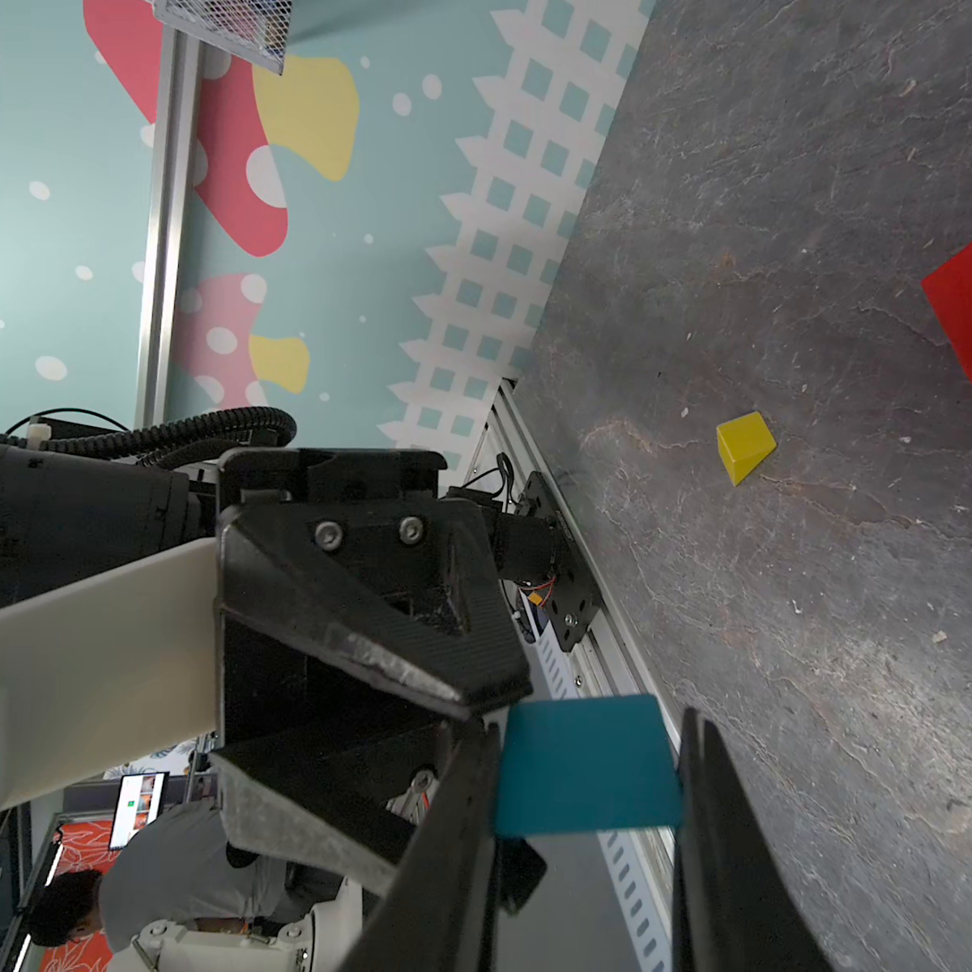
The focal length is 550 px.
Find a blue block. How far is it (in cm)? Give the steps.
Pixel: (588, 774)
Endpoints: (581, 699), (589, 831)
Span in the image = sqrt((589 - 581)**2 + (831 - 699)**2) = 132 px
Actual span ~ 2.2 cm
Depth = focal length * actual span / span in the image = 550 * 2.2 / 132 = 9.2 cm
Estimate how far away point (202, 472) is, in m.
0.21
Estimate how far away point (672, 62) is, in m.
0.53
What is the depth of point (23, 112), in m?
0.51
